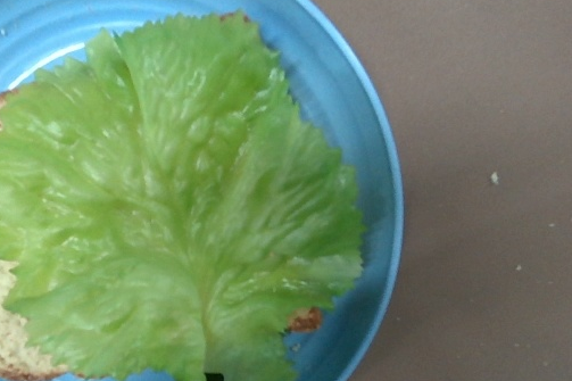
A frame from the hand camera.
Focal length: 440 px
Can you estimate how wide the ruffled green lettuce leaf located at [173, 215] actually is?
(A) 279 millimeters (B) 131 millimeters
(B) 131 millimeters
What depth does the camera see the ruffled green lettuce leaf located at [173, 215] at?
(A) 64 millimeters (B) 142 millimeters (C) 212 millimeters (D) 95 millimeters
(B) 142 millimeters
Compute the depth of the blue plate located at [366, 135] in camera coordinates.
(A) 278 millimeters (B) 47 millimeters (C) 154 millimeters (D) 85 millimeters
(C) 154 millimeters
